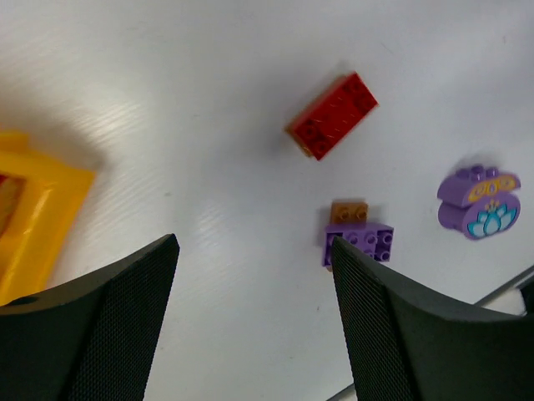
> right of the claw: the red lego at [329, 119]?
Yes
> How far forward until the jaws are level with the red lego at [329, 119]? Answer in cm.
12.0 cm
